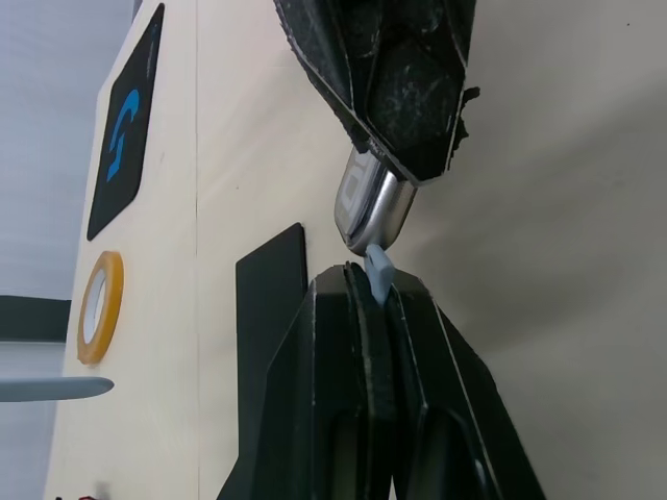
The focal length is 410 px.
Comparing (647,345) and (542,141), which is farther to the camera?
(542,141)

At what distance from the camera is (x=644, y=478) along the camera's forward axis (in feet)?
0.240

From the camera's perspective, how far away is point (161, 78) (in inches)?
16.86

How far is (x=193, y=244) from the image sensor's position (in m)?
0.276

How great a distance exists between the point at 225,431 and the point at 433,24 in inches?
7.81

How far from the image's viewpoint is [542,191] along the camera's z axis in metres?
0.098

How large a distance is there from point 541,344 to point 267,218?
0.476ft

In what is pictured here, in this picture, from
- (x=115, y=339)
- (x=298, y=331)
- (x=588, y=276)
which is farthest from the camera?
(x=115, y=339)

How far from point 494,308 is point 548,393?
0.073ft

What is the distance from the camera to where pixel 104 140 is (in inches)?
23.32

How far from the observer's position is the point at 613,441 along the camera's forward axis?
7.8 centimetres

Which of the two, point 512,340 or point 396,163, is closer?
point 396,163

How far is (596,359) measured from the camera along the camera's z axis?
3.28 inches

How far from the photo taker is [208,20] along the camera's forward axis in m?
0.350

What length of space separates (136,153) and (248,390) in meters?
0.344

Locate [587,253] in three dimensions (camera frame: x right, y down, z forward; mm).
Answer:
(55, 1, 89)

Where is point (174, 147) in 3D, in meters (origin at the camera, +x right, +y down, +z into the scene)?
(-0.134, -0.087, 0.347)

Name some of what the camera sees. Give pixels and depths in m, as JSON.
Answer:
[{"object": "strap", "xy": [377, 273], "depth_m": 0.076}]
